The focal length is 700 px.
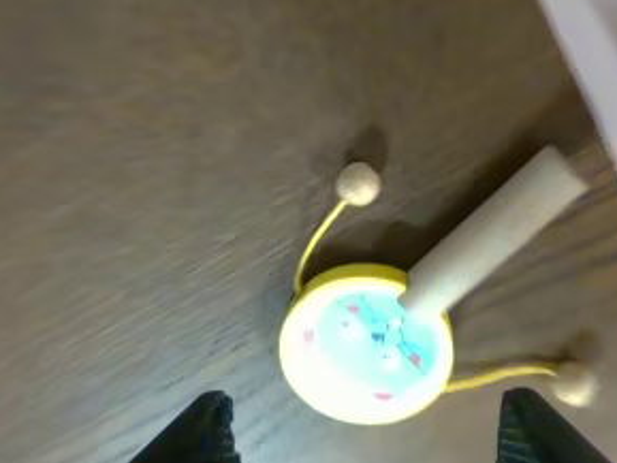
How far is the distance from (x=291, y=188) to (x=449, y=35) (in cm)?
6.0

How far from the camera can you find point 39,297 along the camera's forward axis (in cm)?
21.9

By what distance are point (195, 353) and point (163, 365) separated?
0.011 metres

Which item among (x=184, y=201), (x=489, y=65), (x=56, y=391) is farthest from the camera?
(x=56, y=391)

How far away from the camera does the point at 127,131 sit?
7.71 inches

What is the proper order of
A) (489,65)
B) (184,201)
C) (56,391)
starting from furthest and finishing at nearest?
1. (56,391)
2. (184,201)
3. (489,65)

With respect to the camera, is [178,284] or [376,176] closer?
[376,176]

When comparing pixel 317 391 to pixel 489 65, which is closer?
pixel 489 65

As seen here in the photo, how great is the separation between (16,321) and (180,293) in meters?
0.053

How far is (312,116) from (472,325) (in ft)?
0.255

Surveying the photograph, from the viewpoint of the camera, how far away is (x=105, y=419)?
9.16 inches

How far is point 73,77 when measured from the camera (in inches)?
7.57

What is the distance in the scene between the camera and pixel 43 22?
18.8 centimetres

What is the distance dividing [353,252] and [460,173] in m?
0.038

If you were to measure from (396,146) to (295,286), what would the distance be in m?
0.050

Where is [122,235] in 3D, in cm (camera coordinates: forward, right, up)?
(20.8, -5.3, -0.1)

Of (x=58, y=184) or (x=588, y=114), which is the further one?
(x=58, y=184)

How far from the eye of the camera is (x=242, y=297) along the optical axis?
0.211m

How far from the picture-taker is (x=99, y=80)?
0.628 ft

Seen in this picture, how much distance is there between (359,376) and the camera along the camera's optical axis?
0.669 ft

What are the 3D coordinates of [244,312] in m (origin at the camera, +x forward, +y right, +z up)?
(0.212, -0.018, -0.024)

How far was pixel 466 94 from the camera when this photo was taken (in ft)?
0.590

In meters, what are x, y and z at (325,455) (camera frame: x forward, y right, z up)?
(0.228, 0.006, -0.071)
